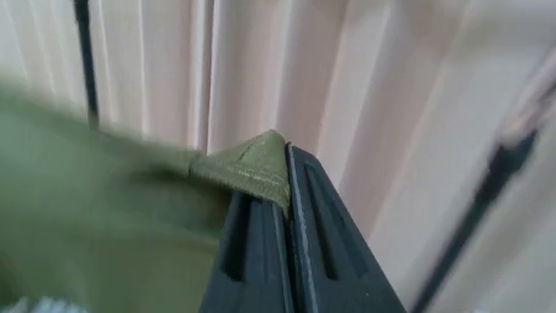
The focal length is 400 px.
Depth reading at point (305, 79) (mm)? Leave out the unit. 798
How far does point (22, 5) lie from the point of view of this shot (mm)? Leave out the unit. 1087
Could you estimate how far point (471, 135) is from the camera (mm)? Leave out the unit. 728
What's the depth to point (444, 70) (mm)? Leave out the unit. 687
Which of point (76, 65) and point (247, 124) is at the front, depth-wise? point (247, 124)
